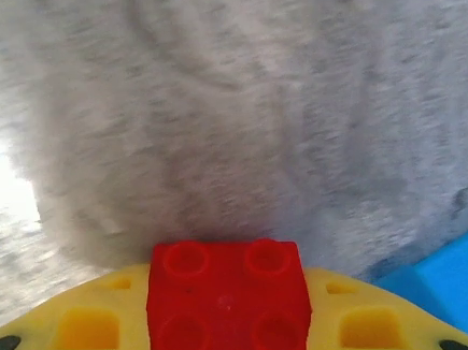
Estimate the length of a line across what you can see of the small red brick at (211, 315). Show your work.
Physical size ~ 2.9 cm
Opposite edges: (147, 315), (310, 315)
Size in the image = 310 - 147 = 163 px
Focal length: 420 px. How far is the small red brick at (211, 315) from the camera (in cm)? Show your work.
Depth = focal length * physical size / size in the image = 420 * 2.9 / 163 = 7.5 cm
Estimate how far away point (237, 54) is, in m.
0.073
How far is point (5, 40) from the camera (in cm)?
6.2
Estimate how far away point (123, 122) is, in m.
0.075
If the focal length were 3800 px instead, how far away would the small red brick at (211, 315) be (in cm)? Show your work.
Depth = focal length * physical size / size in the image = 3800 * 2.9 / 163 = 67.6 cm
